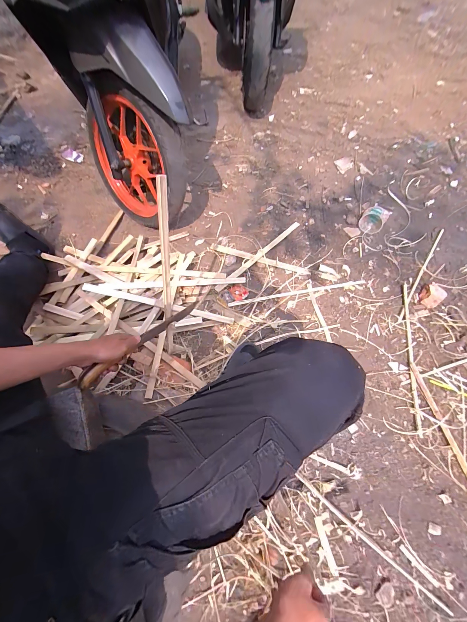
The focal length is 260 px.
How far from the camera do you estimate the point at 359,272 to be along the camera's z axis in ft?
3.415

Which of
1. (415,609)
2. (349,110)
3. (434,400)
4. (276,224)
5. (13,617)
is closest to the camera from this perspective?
(13,617)

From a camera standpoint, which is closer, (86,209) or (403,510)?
(403,510)

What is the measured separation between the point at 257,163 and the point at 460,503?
154.7cm

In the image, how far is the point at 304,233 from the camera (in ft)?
3.735

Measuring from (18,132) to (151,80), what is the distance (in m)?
1.411

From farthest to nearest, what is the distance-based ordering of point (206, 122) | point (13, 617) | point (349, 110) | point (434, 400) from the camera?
point (349, 110), point (206, 122), point (434, 400), point (13, 617)

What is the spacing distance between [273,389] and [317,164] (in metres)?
1.519

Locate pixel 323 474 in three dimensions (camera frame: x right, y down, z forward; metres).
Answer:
(0.243, 0.443, 0.684)

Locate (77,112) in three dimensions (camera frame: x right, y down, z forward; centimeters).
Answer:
(-91.7, -116.5, 152.0)

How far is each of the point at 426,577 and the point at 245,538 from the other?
0.433m

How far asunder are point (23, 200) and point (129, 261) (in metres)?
0.717

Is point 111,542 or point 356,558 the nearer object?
point 111,542

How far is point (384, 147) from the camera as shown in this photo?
1544mm

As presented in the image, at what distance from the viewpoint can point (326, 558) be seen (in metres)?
0.608

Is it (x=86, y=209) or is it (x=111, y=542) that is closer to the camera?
(x=111, y=542)

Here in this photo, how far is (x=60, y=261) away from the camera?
95.6 cm

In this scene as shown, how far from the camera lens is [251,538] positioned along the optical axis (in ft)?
1.992

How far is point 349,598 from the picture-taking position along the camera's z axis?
572 mm

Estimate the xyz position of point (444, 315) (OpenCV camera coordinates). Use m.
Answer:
(0.765, 0.018, 0.931)

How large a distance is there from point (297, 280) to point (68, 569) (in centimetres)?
93.4

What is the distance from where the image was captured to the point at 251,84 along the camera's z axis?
5.148 ft

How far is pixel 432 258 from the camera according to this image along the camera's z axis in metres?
1.091
